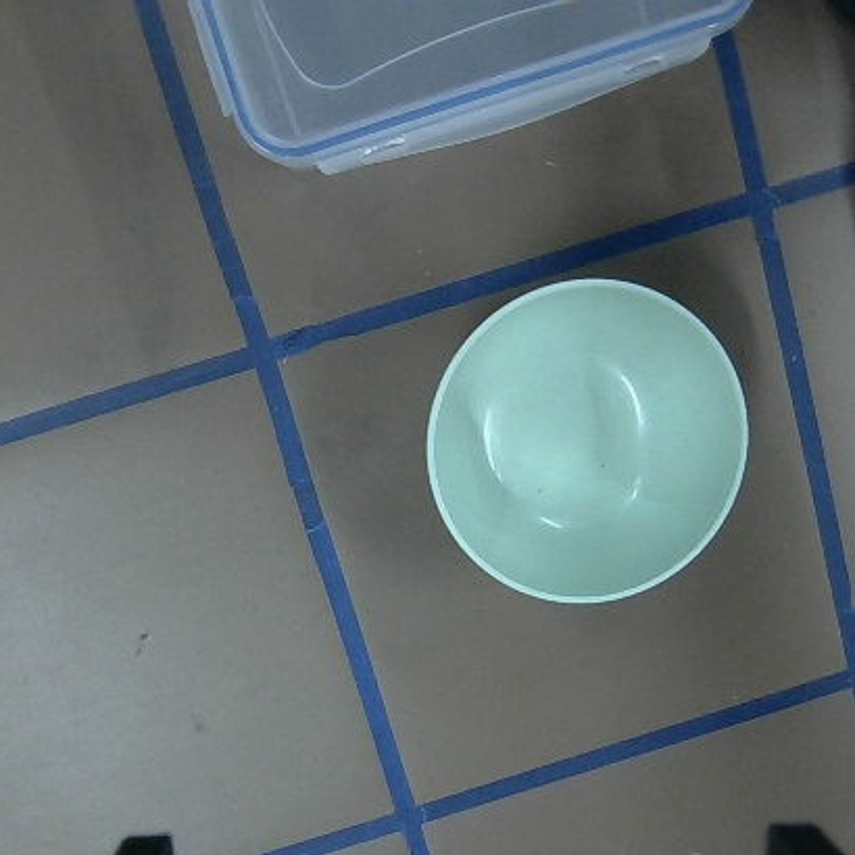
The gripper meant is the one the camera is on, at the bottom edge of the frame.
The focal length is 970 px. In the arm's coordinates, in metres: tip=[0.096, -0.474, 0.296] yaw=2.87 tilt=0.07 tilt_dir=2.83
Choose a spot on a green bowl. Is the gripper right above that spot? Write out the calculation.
Green bowl: at (589, 432)
Going straight down, the gripper lands at: (376, 550)
Offset right in the image ≈ 0.099 m
Offset up in the image ≈ 0.055 m
Image right, in the arm's axes = (cos(yaw), sin(yaw)) = (cos(2.87), sin(2.87)) = (-0.963, 0.268)
Image up, in the arm's axes = (-sin(yaw), cos(yaw)) = (-0.268, -0.963)
Move = offset right · image right + offset up · image up = 0.099 · (-0.963, 0.268) + 0.055 · (-0.268, -0.963) = (-0.110, -0.026) m
Target = tip + move = (0.096, -0.474) + (-0.110, -0.026) = (-0.014, -0.500) m
Length of the move = √((-0.110)² + (-0.026)²) = 0.113 m
Lined up (within 0.02 m)? 0.113 ≥ 0.02, so no
